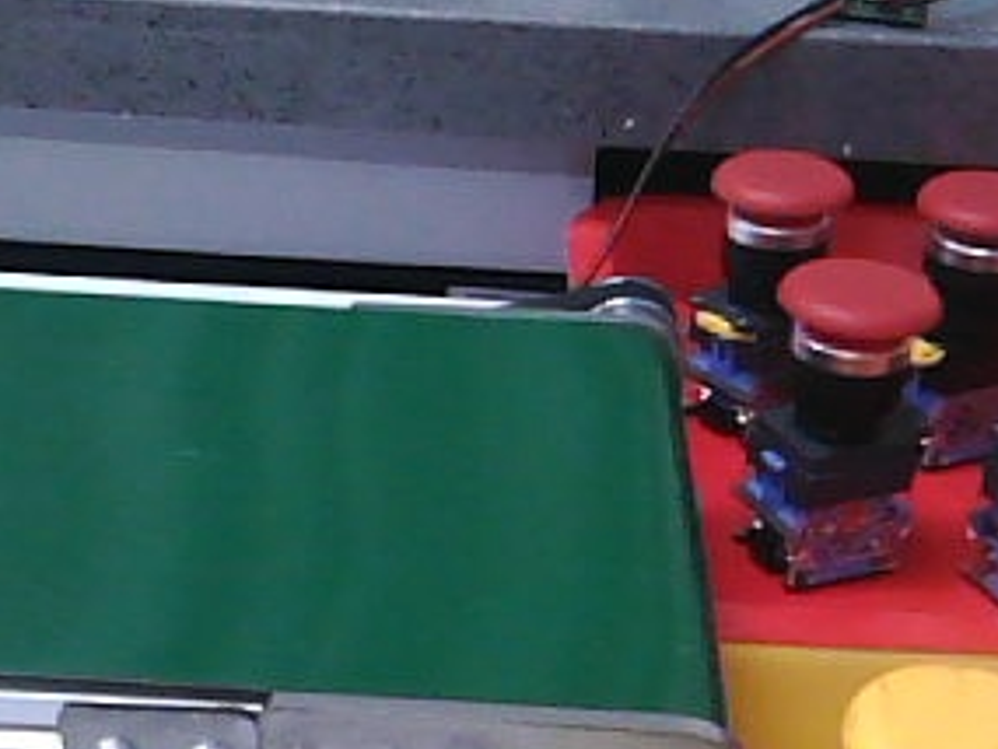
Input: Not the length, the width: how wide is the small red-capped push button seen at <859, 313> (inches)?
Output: approx. 1.3 in
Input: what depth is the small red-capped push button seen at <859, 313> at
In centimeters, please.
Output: approx. 40.0 cm
